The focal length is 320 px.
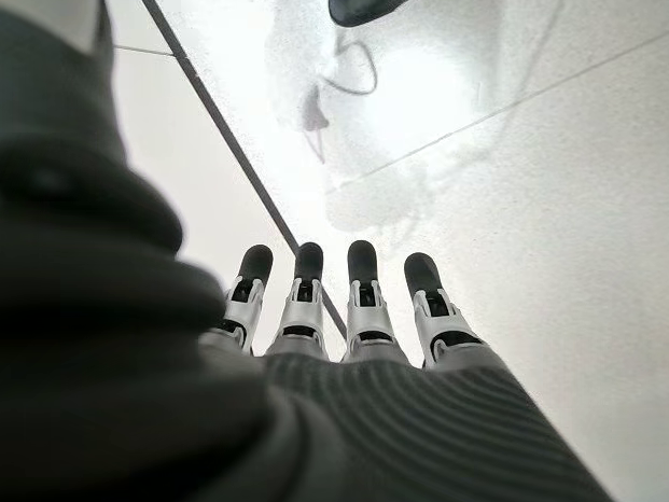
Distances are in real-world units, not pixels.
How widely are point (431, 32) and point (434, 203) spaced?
26.1cm

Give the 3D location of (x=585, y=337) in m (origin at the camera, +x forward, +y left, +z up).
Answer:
(0.675, -0.497, -0.173)

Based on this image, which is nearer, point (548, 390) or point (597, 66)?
point (597, 66)

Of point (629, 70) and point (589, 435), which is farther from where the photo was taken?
point (589, 435)

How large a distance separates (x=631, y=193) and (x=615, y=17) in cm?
26.4

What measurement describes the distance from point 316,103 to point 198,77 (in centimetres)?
20.5

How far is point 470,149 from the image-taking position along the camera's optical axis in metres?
0.553

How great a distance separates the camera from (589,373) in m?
0.700

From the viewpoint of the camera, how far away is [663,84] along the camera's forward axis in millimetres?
483

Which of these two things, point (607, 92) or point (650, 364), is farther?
point (650, 364)

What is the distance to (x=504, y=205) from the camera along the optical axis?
587mm

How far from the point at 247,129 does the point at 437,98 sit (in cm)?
32.1

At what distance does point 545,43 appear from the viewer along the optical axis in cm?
48.0

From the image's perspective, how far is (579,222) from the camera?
1.923ft

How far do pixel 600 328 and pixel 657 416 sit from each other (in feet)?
0.920

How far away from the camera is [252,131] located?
56.6 centimetres

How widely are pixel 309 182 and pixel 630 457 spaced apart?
946mm

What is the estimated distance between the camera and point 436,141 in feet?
1.810

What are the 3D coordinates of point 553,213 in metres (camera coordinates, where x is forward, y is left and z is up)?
(0.584, -0.373, 0.064)

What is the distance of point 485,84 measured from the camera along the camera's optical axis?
510 mm

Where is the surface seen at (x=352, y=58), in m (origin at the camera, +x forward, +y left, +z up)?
(0.508, -0.027, 0.300)
